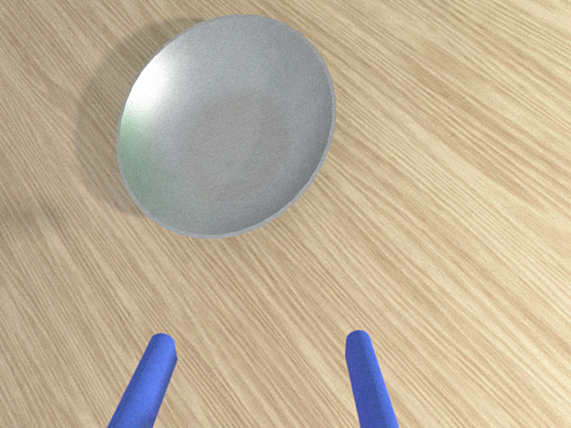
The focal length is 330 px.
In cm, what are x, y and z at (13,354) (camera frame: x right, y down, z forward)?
(-25.8, 13.3, 31.7)

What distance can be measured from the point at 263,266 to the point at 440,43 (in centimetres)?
22.6

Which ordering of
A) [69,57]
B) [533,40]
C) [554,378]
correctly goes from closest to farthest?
[554,378] → [533,40] → [69,57]

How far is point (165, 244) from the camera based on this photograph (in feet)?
0.97

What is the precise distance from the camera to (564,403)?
0.21m

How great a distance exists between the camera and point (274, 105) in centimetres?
28.8

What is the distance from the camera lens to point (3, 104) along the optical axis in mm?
378

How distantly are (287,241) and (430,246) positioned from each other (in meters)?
0.11

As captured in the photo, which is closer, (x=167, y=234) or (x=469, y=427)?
(x=469, y=427)

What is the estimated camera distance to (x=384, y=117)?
0.873 feet

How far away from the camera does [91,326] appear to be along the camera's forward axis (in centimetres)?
30.0

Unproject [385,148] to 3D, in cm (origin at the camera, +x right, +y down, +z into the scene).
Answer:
(7.8, -5.1, 26.2)

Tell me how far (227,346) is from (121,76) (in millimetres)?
284

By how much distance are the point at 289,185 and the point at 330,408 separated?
6.51 inches

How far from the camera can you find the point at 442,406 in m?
0.22

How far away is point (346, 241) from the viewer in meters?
0.26

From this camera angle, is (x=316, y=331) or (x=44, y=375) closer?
(x=316, y=331)
